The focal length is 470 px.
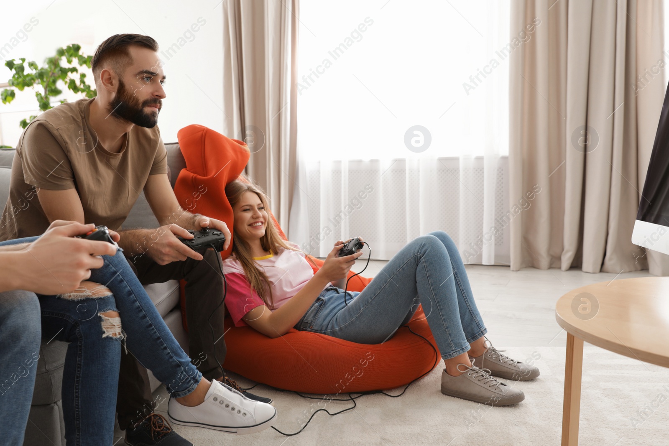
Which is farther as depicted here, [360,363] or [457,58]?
[457,58]

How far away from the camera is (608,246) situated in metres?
2.79

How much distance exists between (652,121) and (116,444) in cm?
295

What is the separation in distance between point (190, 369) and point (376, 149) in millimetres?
2486

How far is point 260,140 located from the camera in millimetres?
3453

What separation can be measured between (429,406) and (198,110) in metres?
3.01

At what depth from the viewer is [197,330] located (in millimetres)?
1312

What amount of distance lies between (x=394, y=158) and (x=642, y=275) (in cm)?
164

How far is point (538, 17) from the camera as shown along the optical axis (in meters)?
2.81

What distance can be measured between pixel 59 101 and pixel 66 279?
2.99 metres

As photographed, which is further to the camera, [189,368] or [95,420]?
[189,368]

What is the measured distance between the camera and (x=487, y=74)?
2.99 meters

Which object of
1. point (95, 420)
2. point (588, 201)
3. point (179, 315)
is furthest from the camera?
point (588, 201)

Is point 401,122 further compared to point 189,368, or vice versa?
point 401,122

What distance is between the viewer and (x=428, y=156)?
3133 mm

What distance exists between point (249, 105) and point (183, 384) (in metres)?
2.71

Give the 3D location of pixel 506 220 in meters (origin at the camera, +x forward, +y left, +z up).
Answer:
(3.06, -1.12, 0.02)

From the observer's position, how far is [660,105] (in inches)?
103

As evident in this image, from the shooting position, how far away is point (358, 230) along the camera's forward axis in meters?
3.43

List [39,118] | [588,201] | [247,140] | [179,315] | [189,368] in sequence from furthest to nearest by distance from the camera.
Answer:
[247,140] → [588,201] → [179,315] → [39,118] → [189,368]

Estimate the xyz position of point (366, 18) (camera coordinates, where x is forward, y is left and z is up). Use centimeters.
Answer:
(319, -22, 139)

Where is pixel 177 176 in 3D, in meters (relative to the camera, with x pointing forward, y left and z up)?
(1.78, 0.59, 0.18)

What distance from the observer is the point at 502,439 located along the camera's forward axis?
1.17 meters
